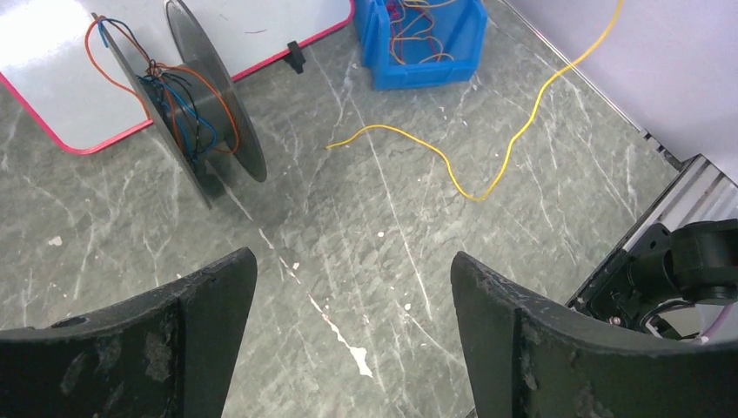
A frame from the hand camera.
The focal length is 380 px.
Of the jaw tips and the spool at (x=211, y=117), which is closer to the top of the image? The spool at (x=211, y=117) is closer to the top edge than the jaw tips.
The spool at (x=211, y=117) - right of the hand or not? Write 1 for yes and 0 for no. 0
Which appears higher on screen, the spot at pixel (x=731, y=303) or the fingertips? In the 2D image, the fingertips appear higher than the spot at pixel (x=731, y=303).
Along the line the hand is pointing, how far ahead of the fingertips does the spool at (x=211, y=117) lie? 217 millimeters ahead.
